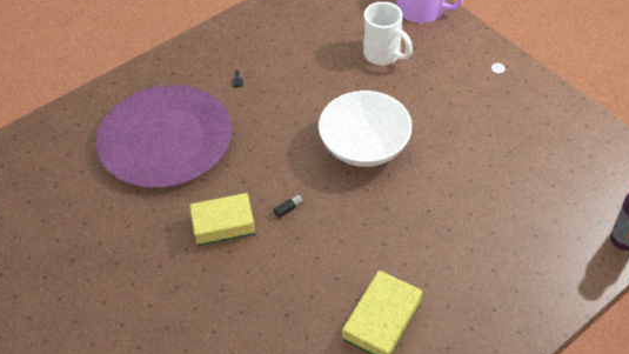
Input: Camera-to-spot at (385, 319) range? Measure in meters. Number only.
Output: 1.22
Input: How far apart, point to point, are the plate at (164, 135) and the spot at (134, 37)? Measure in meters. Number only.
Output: 1.45
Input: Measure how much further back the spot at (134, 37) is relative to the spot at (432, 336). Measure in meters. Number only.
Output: 1.60
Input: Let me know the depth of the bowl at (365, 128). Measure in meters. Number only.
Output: 1.47
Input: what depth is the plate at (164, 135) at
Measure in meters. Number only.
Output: 1.47
